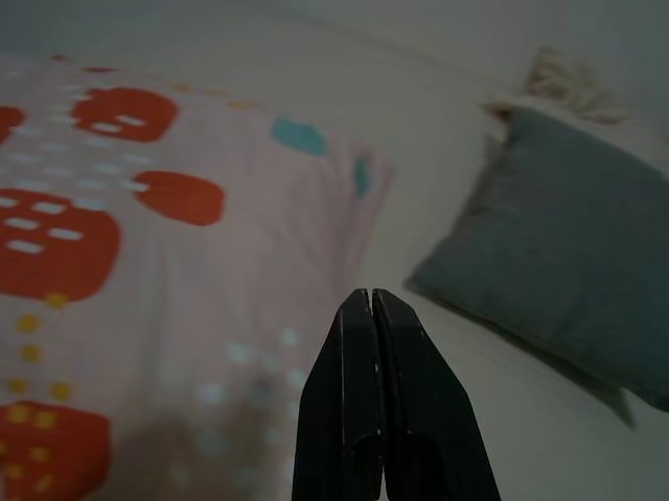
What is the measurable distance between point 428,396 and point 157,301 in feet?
0.685

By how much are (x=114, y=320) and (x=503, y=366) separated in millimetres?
383

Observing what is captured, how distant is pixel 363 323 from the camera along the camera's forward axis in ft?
0.287

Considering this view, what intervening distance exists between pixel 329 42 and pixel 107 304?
2.493 ft

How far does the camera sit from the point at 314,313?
11.38 inches

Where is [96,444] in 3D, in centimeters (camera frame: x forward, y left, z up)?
(22.1, 12.2, -10.0)

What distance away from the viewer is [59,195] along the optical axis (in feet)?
0.866

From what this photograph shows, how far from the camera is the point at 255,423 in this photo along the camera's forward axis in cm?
24.1

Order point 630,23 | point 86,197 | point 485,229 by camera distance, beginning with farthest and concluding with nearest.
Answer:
1. point 630,23
2. point 485,229
3. point 86,197

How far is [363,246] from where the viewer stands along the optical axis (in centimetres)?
49.0

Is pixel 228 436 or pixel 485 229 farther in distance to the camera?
pixel 485 229

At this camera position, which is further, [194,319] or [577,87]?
[577,87]

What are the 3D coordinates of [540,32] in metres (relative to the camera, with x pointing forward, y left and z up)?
(0.841, -0.418, 0.435)

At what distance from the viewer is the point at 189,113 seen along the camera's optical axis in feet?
1.120

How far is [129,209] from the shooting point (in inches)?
10.50

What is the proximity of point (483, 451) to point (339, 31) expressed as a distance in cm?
94.0

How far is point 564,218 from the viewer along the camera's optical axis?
1.543 ft
